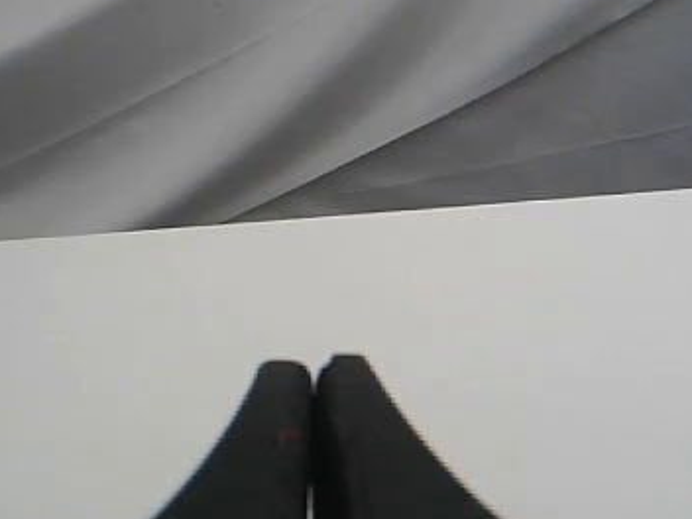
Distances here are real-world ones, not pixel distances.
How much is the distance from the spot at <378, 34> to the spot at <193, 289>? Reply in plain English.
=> The real-world distance between the spot at <378, 34> and the spot at <193, 289> is approximately 24.3 in.
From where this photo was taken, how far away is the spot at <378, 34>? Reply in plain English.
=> The spot at <378, 34> sits 43.9 in from the camera.
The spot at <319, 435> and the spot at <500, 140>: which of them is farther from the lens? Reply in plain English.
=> Of the spot at <319, 435> and the spot at <500, 140>, the more remote from the camera is the spot at <500, 140>.
